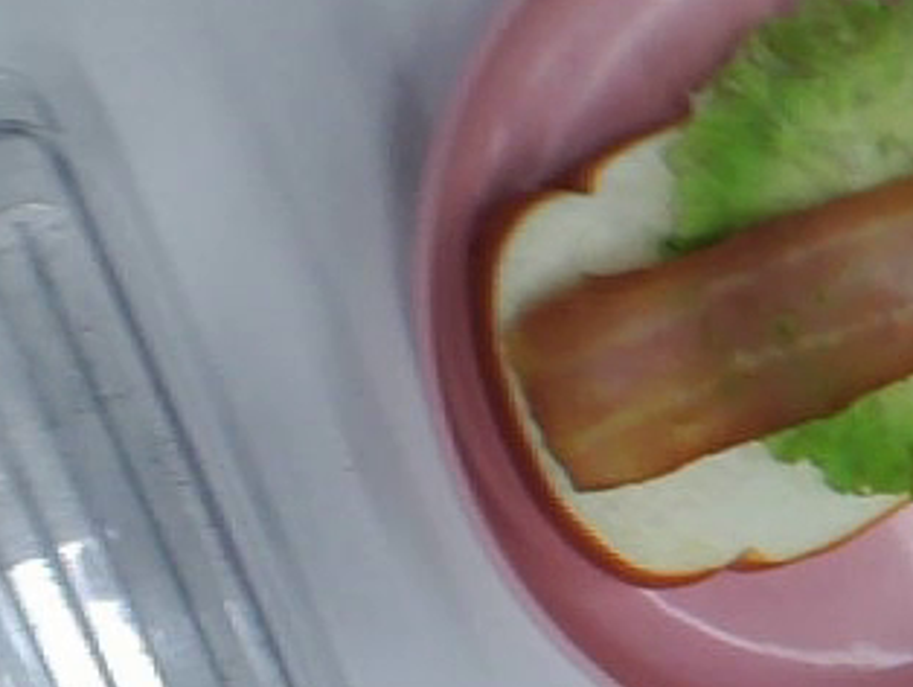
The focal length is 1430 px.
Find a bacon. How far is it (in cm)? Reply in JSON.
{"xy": [734, 342], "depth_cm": 31.4}
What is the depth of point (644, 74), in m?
0.34
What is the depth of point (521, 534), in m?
0.33
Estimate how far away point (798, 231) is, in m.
0.32
